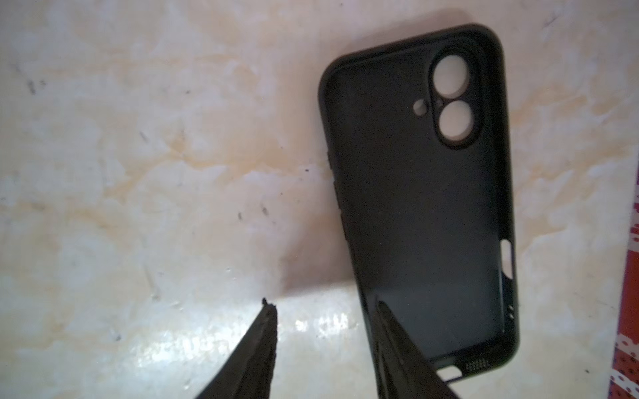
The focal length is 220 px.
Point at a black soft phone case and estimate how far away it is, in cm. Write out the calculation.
Position in the image: (421, 206)
Edges: (403, 40), (464, 378)
Apparent size = √((464 − 403)² + (378 − 40)²) = 343 px
Actual size ≈ 15.8 cm
Depth = focal length × actual size / apparent size = 220 × 15.8 / 343 = 10.1 cm
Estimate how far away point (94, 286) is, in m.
0.099
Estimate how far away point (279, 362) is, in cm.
11.2
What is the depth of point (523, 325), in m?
0.121
